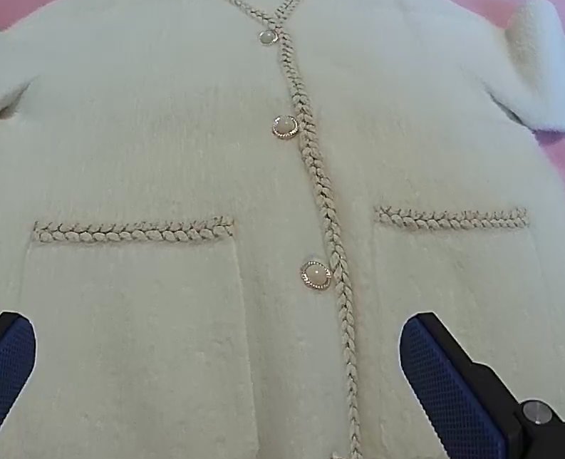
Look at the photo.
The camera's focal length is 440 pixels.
pixel (307, 175) distance to camera:
33.1 cm
relative depth pixel (558, 105) wrt pixel (250, 231):
9.8 cm
estimated depth of pixel (268, 303):
27.8 cm
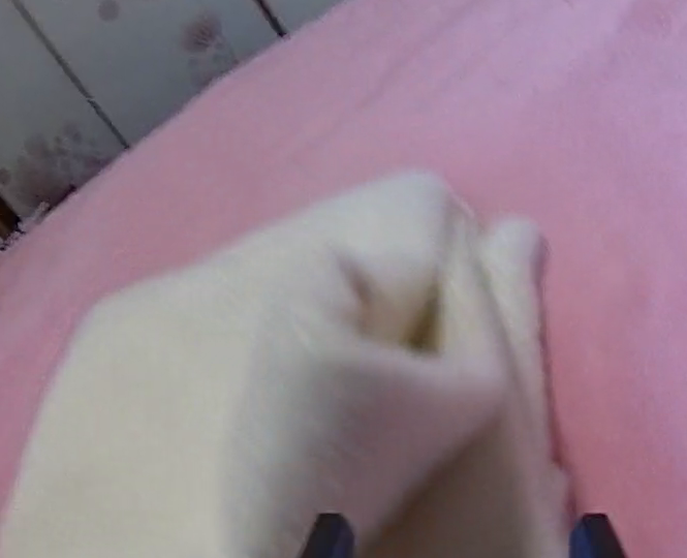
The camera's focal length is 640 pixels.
pixel (278, 26) distance to camera:
199.6 cm
relative depth pixel (380, 114) wrt pixel (541, 261):
29.5 cm
estimated depth of pixel (536, 219):
31.9 cm
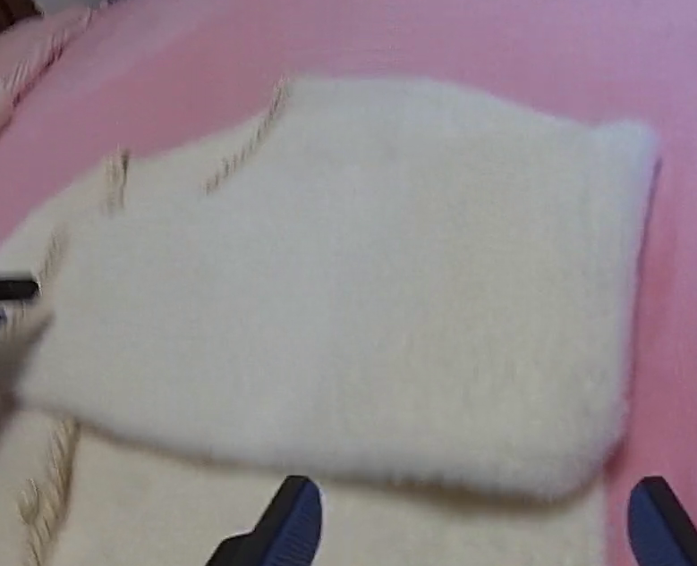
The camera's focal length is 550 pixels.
pixel (597, 541) distance to camera:
14.4 cm
relative depth pixel (552, 36) wrt pixel (548, 496):
20.7 cm
estimated depth of pixel (347, 150):
32.7 cm
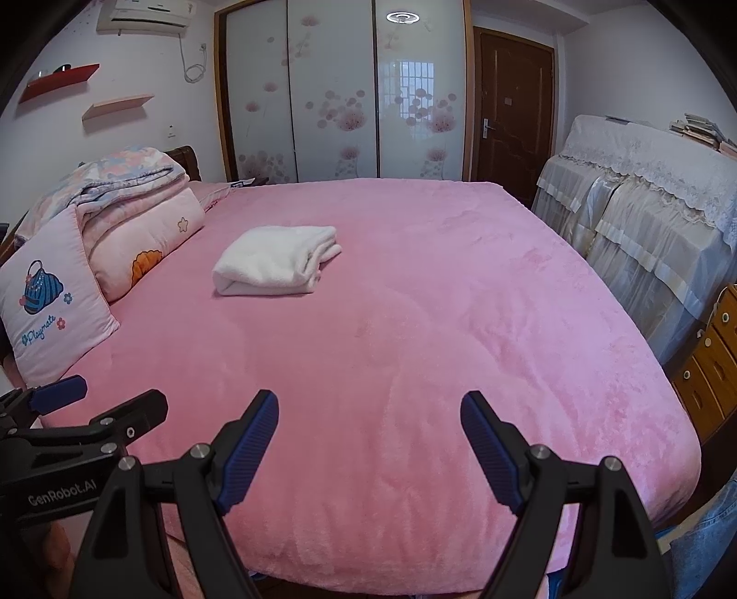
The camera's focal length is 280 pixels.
pixel (482, 91) distance to camera:
189.3 cm
relative depth pixel (369, 228) wrt pixel (214, 376):
46.5 cm
estimated depth of pixel (455, 310):
52.4 cm
